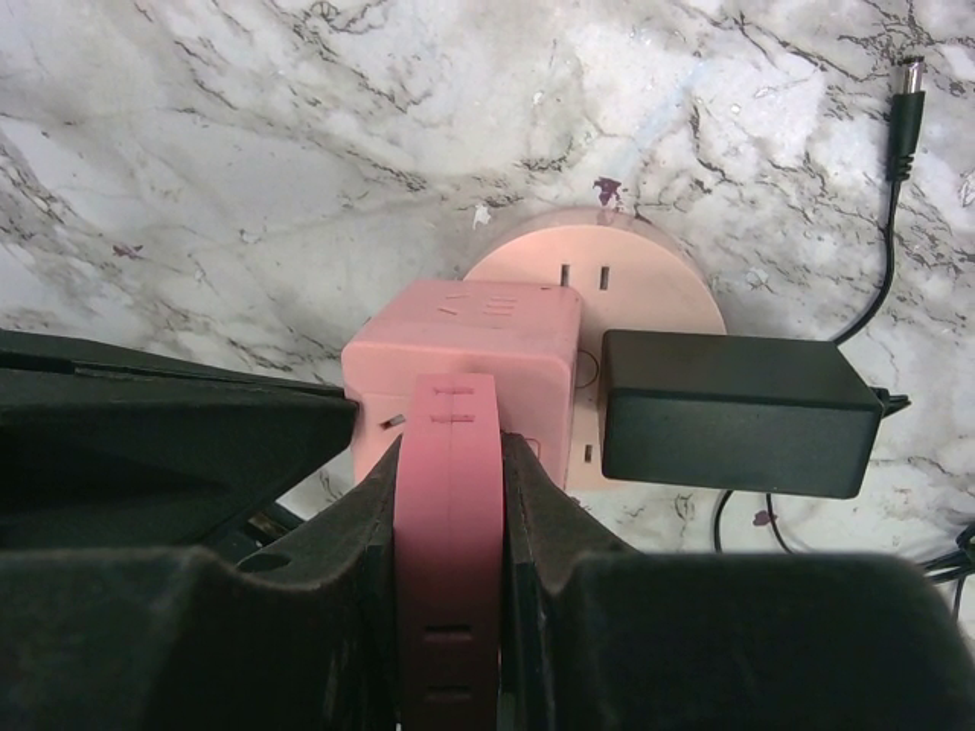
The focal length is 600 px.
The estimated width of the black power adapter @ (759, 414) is 0.070 meters.
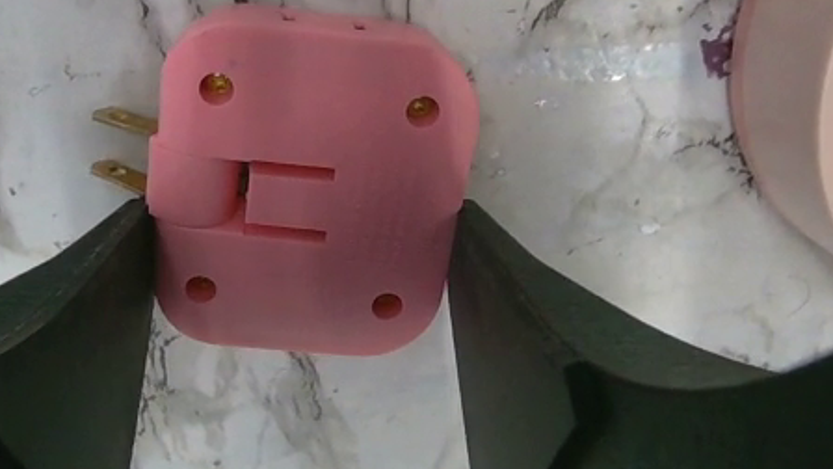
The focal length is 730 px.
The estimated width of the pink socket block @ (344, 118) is 0.056 meters.
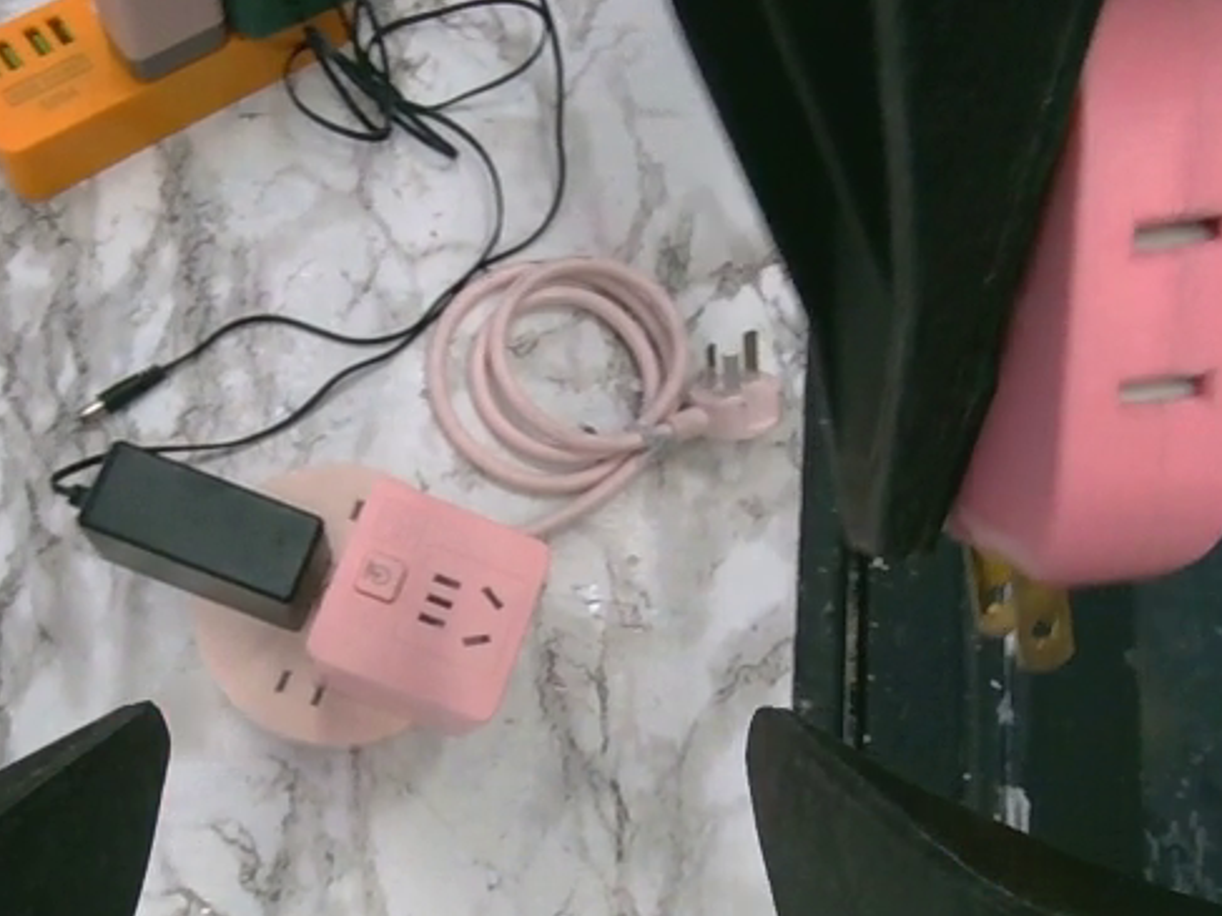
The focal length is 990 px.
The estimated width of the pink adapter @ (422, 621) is 0.058 meters.
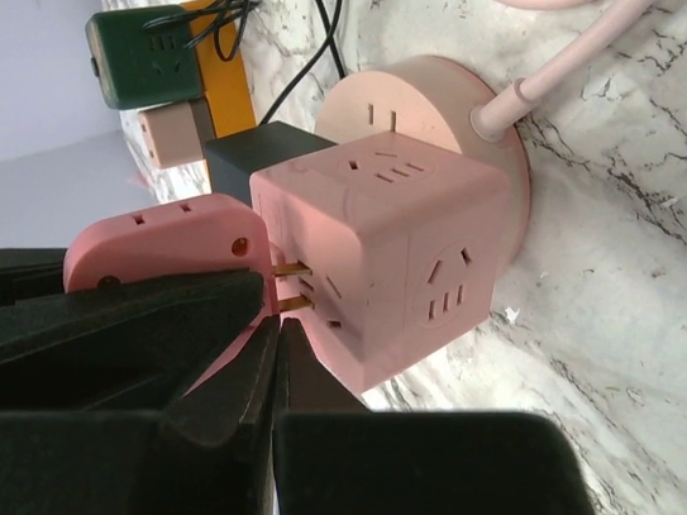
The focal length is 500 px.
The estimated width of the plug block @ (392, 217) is 0.068 meters.
